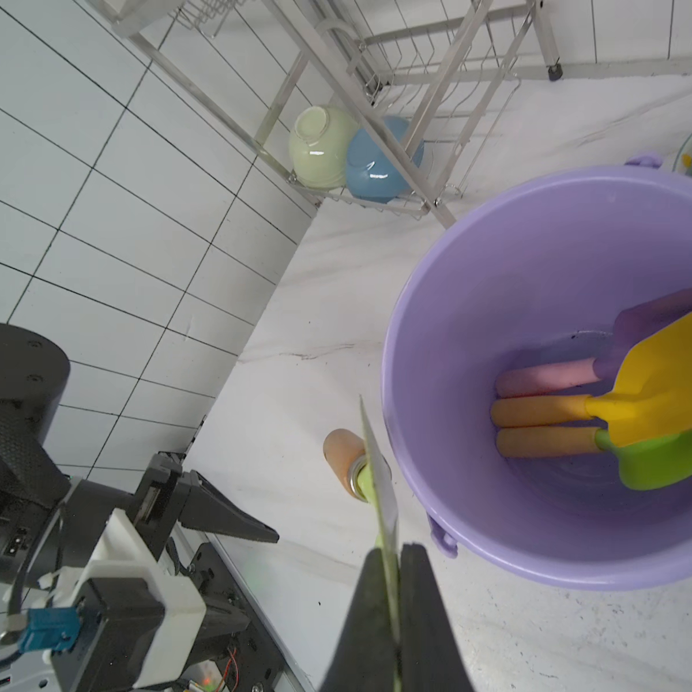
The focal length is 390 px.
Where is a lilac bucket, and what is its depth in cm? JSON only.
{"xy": [590, 241], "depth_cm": 26.0}
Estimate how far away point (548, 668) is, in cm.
30.5
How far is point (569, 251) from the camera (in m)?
0.274
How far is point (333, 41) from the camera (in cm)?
63.6
